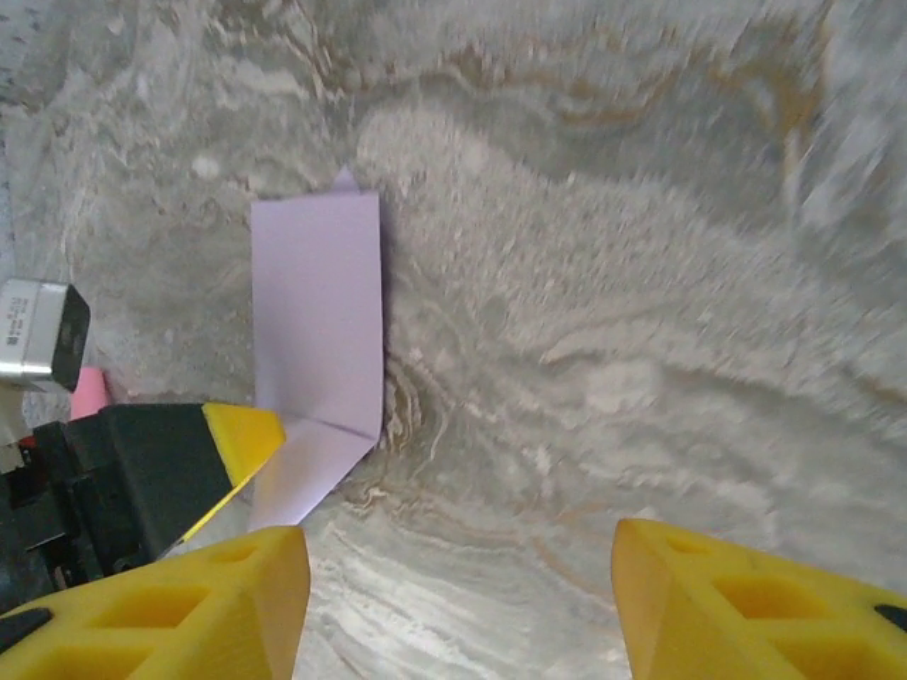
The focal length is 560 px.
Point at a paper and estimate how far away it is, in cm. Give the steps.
Pixel: (316, 244)
Opposite edges: (316, 503), (317, 195)
Size in pixels = sqrt((317 - 316)^2 + (503 - 195)^2) = 308 px
Actual size ≈ 14.2 cm
Depth = focal length * actual size / size in pixels = 560 * 14.2 / 308 = 25.8 cm
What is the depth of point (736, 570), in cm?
7.1
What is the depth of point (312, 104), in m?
0.252
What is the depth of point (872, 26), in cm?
12.1
